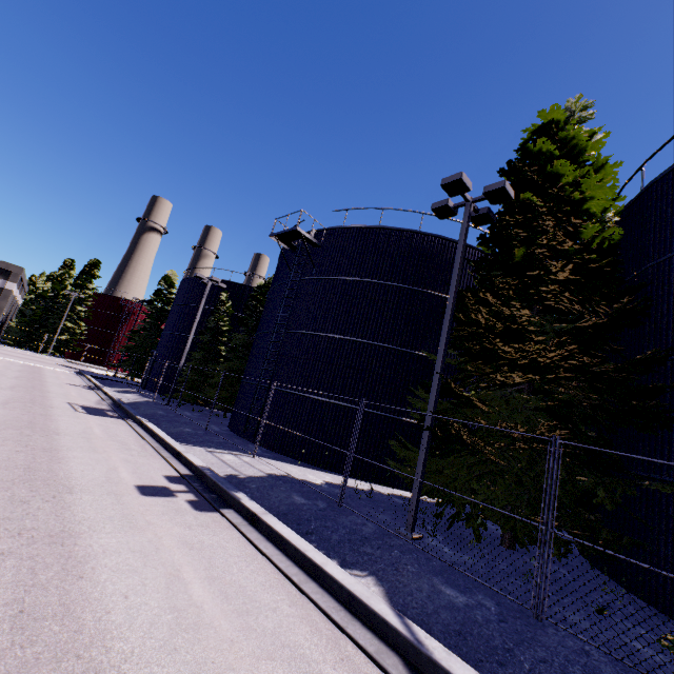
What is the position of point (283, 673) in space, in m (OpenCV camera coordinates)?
(-0.55, 3.51, 3.51)

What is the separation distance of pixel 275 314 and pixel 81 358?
53.6 metres

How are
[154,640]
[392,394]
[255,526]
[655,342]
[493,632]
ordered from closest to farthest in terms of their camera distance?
1. [154,640]
2. [493,632]
3. [255,526]
4. [655,342]
5. [392,394]

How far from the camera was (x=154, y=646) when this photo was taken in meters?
3.45

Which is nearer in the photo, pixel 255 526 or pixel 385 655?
pixel 385 655

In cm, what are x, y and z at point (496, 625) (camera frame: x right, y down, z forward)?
(252, 455, 533)

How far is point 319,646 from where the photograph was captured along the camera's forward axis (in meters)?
4.05

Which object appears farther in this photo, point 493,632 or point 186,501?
point 186,501

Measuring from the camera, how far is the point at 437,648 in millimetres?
4090

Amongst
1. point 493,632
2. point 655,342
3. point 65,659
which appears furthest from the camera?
point 655,342

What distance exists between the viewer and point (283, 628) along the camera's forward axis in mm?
4203

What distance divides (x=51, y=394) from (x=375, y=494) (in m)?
17.0

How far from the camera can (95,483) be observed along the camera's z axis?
722 cm

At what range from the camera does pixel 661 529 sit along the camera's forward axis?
8.15 meters

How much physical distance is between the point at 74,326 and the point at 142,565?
6412 cm

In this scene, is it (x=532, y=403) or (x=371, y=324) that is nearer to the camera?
(x=532, y=403)

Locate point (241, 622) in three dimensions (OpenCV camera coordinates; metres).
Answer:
(-1.16, 3.48, 4.11)

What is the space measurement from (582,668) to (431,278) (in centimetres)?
1406

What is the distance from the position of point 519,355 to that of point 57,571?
30.6 feet

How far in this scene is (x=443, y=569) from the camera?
23.1ft

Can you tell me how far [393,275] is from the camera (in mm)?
16703

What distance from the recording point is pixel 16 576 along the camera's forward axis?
12.9 feet

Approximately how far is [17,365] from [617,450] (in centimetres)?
3771
